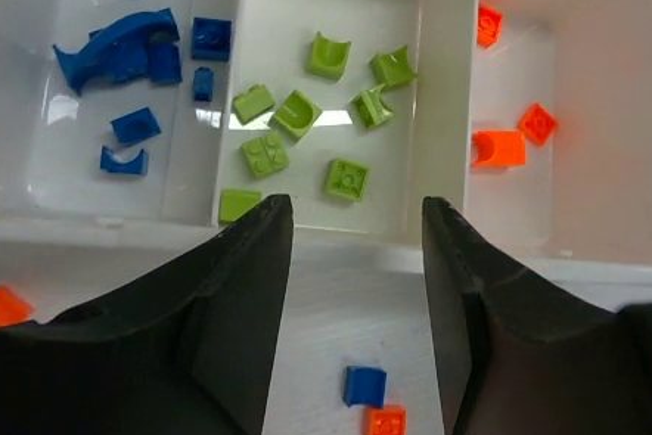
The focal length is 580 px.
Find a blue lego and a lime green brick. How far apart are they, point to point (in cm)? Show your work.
Blue lego: pixel (365, 384), depth ≈ 24.9 cm
Lime green brick: pixel (267, 158), depth ≈ 24.1 cm
Gap across the image ≈ 10.6 cm
Depth gap = 24.9 − 24.1 = 0.8 cm
Distance = √(gap across the image² + depth gap²) = √(10.6² + 0.8²) = 10.6 cm
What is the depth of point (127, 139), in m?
0.231
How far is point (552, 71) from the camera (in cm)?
30.2
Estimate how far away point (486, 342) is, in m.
0.065
